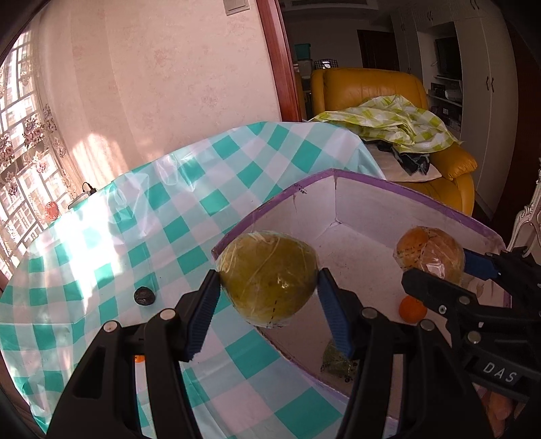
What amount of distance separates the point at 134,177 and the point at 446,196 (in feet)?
3.834

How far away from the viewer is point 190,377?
0.206m

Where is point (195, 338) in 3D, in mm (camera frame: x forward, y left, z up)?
(71, 30, -47)

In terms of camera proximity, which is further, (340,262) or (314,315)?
(340,262)

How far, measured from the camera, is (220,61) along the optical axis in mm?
584

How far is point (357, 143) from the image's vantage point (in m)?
0.327

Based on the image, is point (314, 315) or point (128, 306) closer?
point (314, 315)

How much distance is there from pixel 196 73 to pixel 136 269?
2.376ft

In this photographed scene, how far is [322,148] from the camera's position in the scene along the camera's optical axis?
1.212 ft

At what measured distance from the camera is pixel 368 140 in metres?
1.038

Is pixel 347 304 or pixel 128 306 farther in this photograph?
pixel 128 306

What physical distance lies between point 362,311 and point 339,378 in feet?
0.598

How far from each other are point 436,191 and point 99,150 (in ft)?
5.154

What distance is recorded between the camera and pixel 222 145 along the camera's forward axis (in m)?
0.525

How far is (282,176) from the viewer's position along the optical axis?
1.433ft

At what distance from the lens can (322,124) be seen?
0.375 meters

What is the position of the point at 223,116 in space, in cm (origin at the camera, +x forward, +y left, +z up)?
(73.4, 18.2, 41.7)
